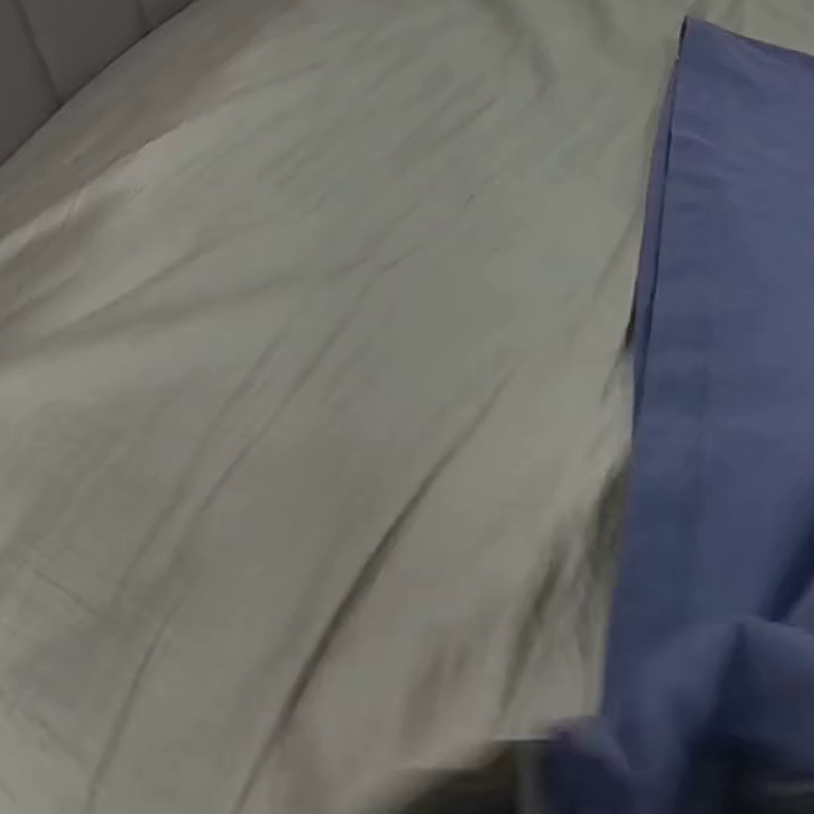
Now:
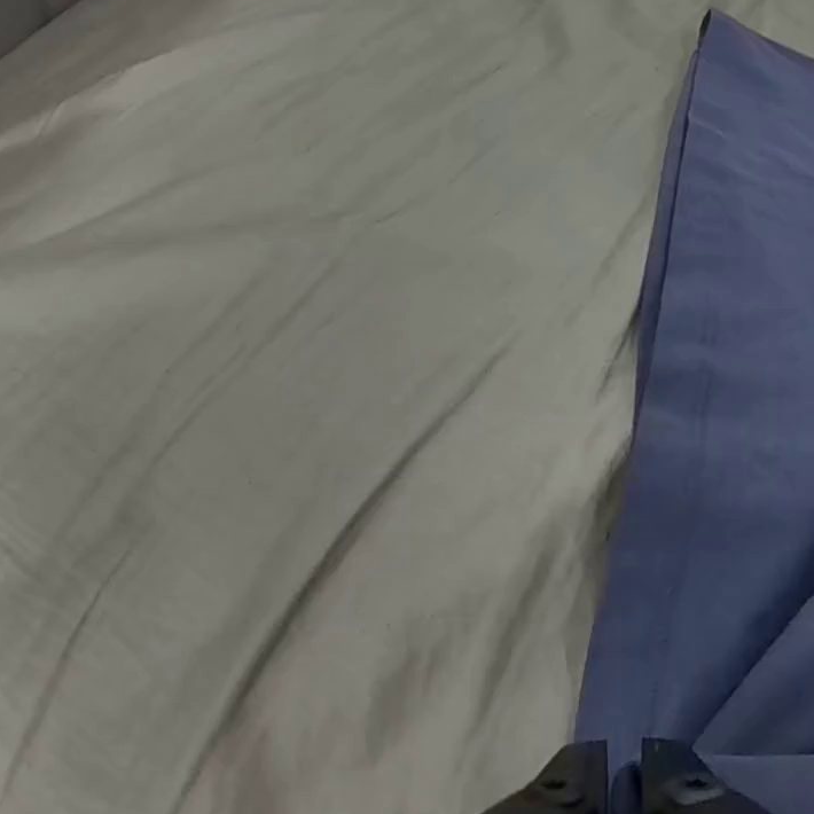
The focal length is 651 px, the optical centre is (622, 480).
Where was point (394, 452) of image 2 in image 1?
[415, 479]
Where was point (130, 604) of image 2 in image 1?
[189, 636]
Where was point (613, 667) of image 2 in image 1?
[623, 658]
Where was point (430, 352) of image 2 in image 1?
[441, 384]
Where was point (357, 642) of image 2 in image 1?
[390, 652]
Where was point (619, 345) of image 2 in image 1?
[617, 357]
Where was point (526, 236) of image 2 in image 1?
[524, 265]
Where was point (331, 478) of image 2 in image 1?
[360, 508]
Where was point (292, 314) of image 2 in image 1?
[315, 363]
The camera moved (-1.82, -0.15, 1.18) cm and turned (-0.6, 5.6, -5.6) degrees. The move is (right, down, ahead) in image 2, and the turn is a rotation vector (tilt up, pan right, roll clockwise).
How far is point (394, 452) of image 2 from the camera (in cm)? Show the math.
In image 1: (415, 479)
Lens distortion: too large to triangulate
Depth ≈ 17.3 cm
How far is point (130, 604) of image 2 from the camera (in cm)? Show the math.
In image 1: (189, 636)
Lens distortion: too large to triangulate
Depth ≈ 13.7 cm
